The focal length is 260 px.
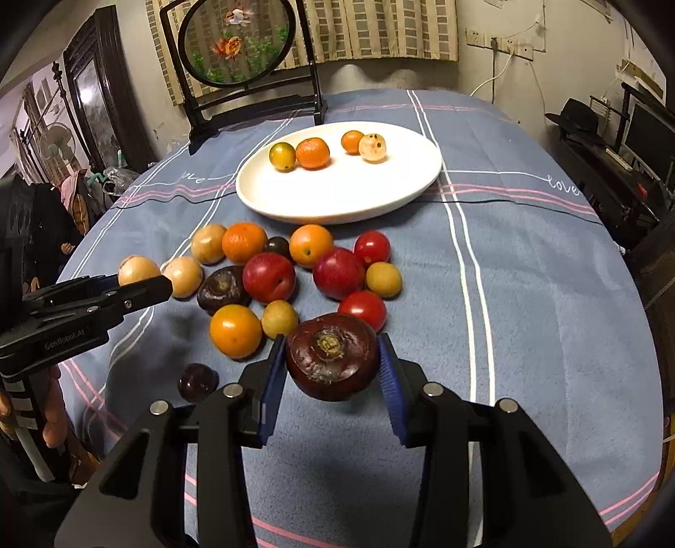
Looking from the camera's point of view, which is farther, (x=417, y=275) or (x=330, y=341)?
(x=417, y=275)

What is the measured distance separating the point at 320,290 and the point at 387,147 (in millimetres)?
258

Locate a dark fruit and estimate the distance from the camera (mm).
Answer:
[333,356], 104 mm

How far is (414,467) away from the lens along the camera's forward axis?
113mm

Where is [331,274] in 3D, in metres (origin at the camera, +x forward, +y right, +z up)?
(0.183, -0.002, 0.001)

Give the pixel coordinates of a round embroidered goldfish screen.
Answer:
(236, 42)

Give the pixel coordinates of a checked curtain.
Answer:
[379, 30]

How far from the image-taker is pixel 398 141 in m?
0.330

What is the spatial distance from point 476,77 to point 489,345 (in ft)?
4.056

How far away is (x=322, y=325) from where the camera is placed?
0.116 metres

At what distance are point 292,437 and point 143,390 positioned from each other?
14.0 cm

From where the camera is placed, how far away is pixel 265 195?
305 millimetres

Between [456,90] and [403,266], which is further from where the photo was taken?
[456,90]

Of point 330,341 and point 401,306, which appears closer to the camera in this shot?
point 330,341

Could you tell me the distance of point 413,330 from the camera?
172mm

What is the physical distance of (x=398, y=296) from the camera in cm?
19.4

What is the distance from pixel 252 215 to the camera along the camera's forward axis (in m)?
0.294

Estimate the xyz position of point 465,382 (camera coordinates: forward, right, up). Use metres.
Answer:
(0.140, 0.084, -0.068)

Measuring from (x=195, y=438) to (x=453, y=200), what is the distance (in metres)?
0.288

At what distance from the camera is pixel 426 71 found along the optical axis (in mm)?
825
